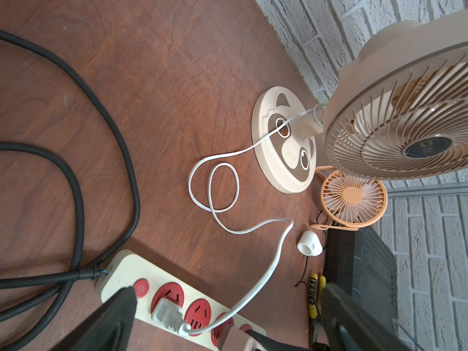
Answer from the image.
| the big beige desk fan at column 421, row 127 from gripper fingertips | 28.4 cm |
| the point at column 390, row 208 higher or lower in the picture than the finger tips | higher |
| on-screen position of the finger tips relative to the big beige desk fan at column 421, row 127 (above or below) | below |
